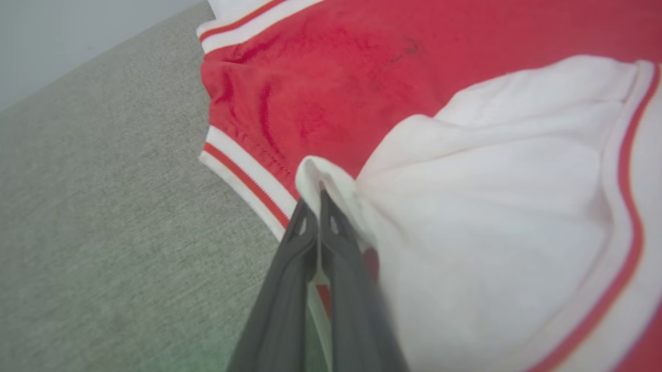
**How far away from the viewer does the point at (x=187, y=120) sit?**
About 13.3 cm.

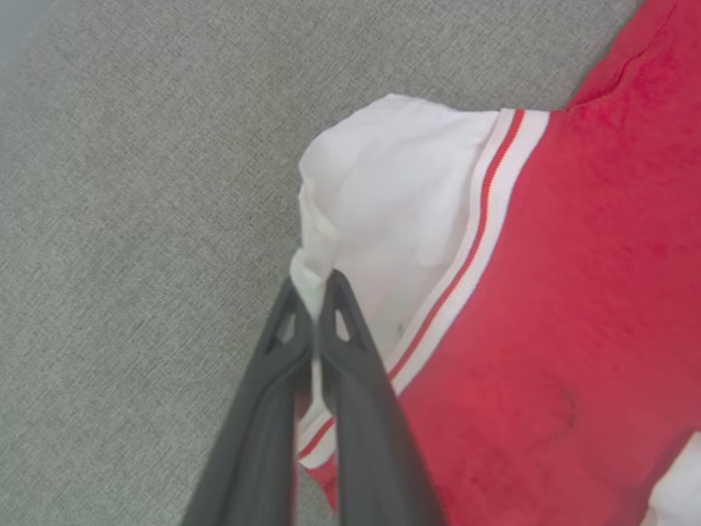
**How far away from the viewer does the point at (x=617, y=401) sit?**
About 18.0 cm.

